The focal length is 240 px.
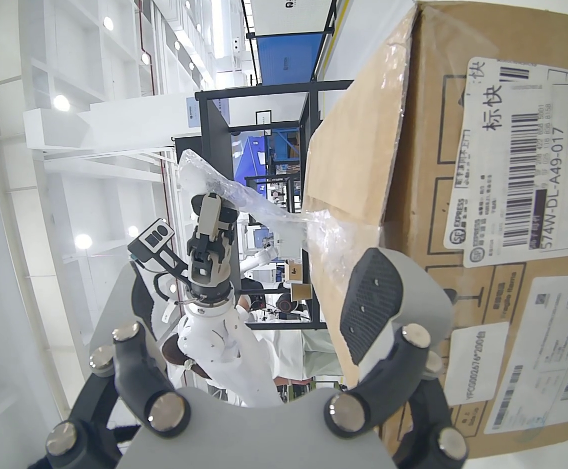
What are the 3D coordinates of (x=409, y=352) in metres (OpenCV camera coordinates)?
(0.036, 0.034, 0.070)

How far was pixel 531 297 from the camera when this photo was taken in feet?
0.38

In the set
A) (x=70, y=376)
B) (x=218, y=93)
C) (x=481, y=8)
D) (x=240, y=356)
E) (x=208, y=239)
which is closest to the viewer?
(x=481, y=8)

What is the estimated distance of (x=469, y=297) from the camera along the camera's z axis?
11.9cm

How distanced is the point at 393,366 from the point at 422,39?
11.7 centimetres

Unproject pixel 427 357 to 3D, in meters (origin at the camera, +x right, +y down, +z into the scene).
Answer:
(0.042, 0.037, 0.073)

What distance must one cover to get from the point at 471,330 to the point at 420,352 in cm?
7.6

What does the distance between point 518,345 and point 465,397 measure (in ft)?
0.13

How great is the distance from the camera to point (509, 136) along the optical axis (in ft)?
0.32

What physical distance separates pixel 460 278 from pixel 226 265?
10.92 inches

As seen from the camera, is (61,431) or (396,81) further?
(396,81)

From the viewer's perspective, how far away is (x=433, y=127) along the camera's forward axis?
0.322 ft

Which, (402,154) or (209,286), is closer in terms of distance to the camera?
(402,154)

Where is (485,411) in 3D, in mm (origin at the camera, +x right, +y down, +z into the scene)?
(118, 103, 137)

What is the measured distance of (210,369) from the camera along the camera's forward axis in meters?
0.38

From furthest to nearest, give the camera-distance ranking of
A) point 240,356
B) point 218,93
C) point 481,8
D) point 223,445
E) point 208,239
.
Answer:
point 218,93
point 240,356
point 208,239
point 481,8
point 223,445

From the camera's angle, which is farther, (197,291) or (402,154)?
(197,291)

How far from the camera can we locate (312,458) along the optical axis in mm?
48

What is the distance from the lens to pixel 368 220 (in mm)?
134

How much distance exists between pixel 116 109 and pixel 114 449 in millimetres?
4234

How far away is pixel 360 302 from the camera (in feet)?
0.33

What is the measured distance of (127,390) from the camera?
60mm

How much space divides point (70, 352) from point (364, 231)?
4.55 metres
